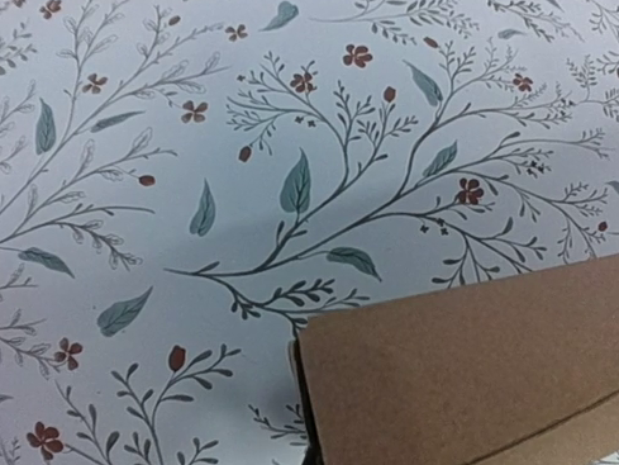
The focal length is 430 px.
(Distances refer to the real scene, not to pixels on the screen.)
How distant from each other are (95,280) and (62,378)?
0.05 metres

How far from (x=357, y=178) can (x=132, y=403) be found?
150 millimetres

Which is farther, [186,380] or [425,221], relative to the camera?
[425,221]

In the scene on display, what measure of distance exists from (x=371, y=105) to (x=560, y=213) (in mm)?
122

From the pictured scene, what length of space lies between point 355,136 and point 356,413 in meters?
0.16

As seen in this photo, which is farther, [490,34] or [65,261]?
[490,34]

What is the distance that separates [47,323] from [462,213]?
212 mm

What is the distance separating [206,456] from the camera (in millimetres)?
171

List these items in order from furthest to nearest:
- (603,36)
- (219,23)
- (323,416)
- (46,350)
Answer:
(603,36) → (219,23) → (46,350) → (323,416)

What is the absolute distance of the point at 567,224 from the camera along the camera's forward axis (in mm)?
213

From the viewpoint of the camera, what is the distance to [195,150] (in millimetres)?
204

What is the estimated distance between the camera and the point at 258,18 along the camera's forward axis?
0.23 m

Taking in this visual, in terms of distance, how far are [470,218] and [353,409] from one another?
0.502ft

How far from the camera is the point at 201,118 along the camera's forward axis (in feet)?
0.68

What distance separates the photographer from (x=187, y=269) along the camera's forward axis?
190 millimetres

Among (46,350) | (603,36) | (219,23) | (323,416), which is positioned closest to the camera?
(323,416)

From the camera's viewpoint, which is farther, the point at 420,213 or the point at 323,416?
the point at 420,213

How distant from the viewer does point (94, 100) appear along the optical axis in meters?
0.21

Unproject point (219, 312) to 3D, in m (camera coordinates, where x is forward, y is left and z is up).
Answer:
(0.187, 0.040, -0.035)

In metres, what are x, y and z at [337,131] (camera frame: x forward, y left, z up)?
(0.212, -0.014, 0.051)

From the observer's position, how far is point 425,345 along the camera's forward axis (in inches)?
3.66

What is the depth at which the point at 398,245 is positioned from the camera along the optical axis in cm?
20.1

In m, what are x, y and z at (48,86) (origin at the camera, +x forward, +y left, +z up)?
(0.206, 0.149, 0.082)
